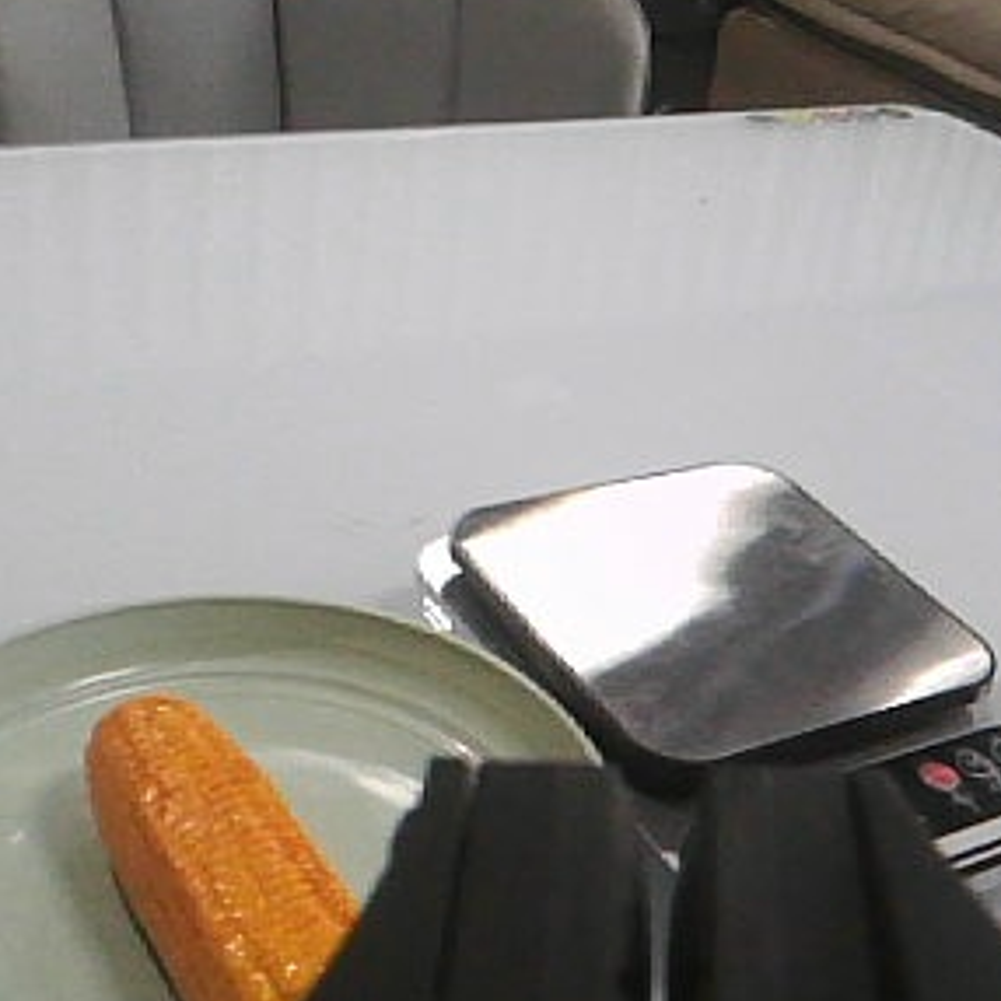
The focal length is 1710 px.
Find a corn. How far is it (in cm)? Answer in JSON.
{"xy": [229, 887], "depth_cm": 38.7}
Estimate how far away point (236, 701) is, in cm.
50.1
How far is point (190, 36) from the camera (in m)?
1.190
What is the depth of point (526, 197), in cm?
92.8
